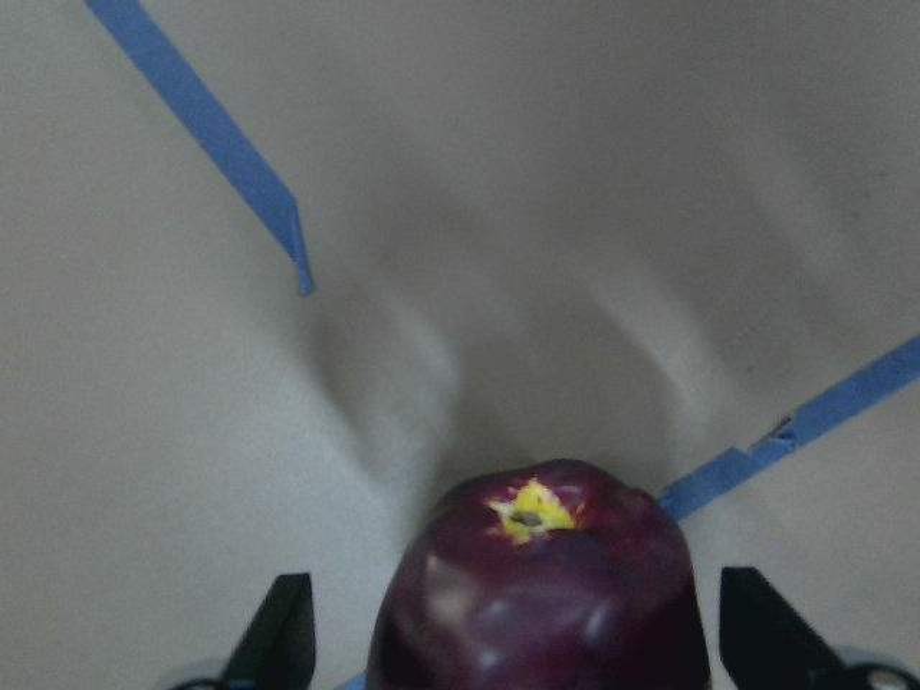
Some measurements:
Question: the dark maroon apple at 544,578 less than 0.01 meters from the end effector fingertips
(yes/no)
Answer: No

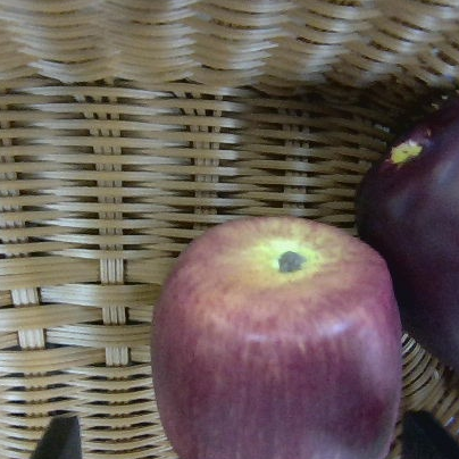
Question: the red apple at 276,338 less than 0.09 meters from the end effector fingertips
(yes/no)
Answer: Yes

